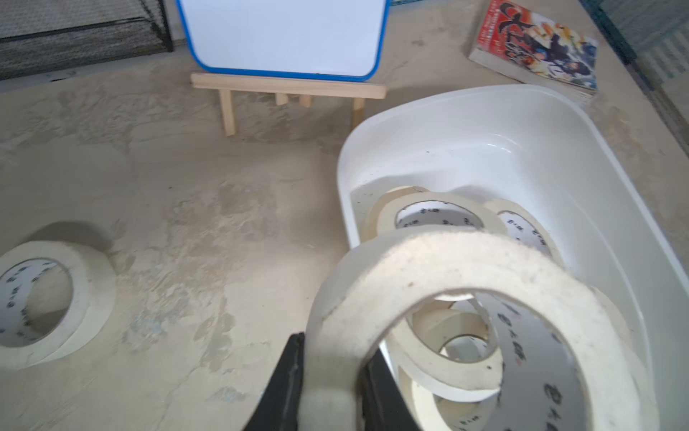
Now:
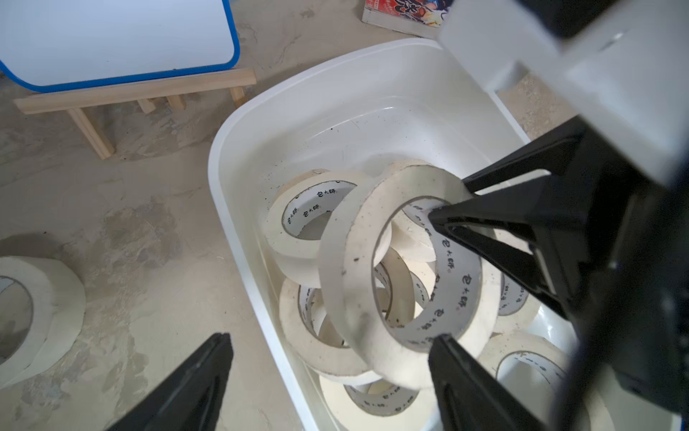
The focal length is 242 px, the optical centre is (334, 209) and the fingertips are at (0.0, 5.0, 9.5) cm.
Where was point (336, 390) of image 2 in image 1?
[426, 399]
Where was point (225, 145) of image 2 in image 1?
[352, 147]
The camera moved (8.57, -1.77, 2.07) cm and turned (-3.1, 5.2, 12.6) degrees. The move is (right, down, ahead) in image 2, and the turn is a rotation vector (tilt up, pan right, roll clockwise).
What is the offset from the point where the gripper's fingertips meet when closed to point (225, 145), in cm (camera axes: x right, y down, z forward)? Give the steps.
In image 1: (352, 147)
Lens distortion: small
Corrected for the turn = (352, 147) rotated by (3.1, -5.2, -12.6) degrees = (315, 133)
Parallax in x = 315 − 225 = 90 px
Pixels from centre = 315 − 334 = -19 px
Depth = (focal length × move right − pixels from centre × move ahead) ÷ parallax = (242 × 8.57 − (-19) × 2.07) ÷ 90 = (2073.94 − (-39.33)) ÷ 90 = 2113.27 ÷ 90 = 23.5 cm
Right of the camera ≈ -10.4 cm
Down from the camera ≈ -5.8 cm
From the fingertips = (right, down, depth) − fingertips = (-10.4, -5.8, 23.5) − (0.0, 5.0, 9.5) = (-10.4, -10.8, 14.0) cm
Between the fingers? no
